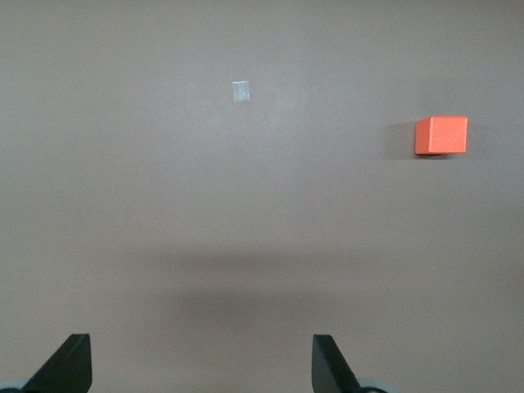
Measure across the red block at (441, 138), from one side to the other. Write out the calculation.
True span ≈ 5.0 cm
Edges: (441, 116), (441, 153)
Span in the image = 153 - 116 = 37 px
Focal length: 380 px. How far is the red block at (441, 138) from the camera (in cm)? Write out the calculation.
Distance = focal length × true span / span in the image = 380 × 5.0 / 37 = 51.4 cm
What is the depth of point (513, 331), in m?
0.574
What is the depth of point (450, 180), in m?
0.561
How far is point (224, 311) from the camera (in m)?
0.603
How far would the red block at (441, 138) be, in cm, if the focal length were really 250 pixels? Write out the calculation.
Distance = focal length × true span / span in the image = 250 × 5.0 / 37 = 33.8 cm
